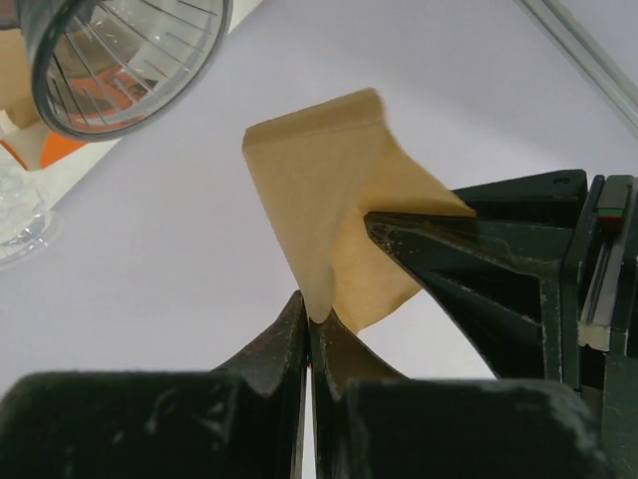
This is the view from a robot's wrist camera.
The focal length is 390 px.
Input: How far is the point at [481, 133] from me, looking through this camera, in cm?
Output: 64.7 cm
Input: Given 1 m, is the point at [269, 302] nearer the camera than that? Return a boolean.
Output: true
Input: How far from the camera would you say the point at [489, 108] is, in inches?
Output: 25.4 in
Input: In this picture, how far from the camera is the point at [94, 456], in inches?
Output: 1.1 in
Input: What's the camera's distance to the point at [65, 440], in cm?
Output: 3.0 cm
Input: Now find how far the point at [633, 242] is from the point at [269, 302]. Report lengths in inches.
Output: 22.6 in
